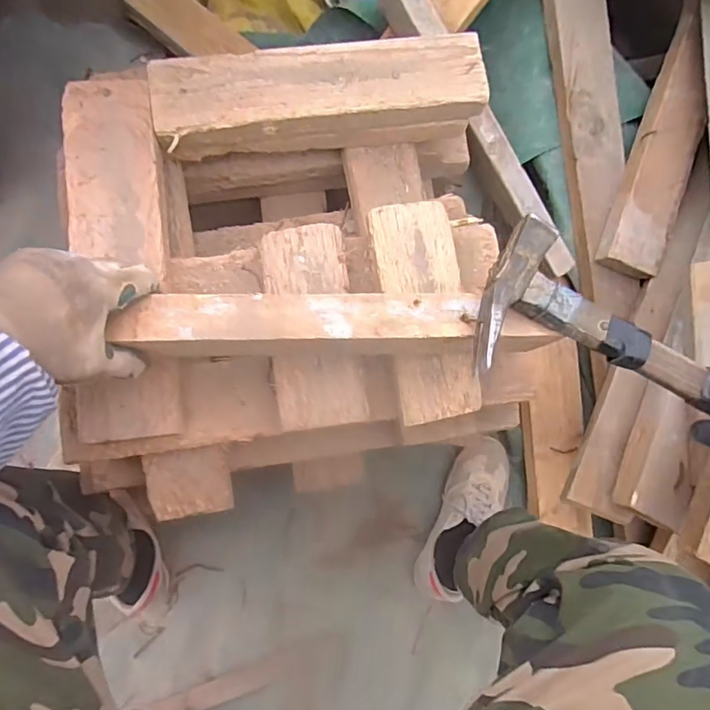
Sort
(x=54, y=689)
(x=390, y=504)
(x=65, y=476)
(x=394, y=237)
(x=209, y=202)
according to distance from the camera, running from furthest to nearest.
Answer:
(x=390, y=504) > (x=209, y=202) > (x=65, y=476) > (x=394, y=237) > (x=54, y=689)

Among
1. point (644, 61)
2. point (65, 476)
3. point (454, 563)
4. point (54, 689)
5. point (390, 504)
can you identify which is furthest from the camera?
point (644, 61)

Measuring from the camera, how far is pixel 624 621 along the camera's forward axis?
387 mm

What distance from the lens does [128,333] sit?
0.417 metres

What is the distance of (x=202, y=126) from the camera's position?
0.550 metres

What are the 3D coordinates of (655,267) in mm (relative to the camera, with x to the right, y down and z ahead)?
(425, -124, 765)

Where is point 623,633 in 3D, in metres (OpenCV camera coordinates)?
(0.193, 0.200, 0.383)

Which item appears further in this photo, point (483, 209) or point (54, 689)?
point (483, 209)

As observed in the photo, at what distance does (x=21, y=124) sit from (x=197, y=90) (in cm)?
58.1

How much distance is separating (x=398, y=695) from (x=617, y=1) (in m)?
1.326

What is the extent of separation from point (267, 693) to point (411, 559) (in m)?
0.291

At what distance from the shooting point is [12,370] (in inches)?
13.47

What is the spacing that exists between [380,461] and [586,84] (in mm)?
645

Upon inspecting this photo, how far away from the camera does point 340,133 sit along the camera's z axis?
0.591 m

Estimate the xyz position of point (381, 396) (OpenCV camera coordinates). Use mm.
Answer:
(28, 44, 564)

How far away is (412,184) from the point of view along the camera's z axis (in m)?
0.643

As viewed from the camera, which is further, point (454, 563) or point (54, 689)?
point (454, 563)

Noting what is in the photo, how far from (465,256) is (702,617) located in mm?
386

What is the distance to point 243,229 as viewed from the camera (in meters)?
0.653

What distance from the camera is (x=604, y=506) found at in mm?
690

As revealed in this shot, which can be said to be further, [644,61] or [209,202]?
[644,61]

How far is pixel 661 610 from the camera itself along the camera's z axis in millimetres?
385

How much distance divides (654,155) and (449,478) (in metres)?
0.565
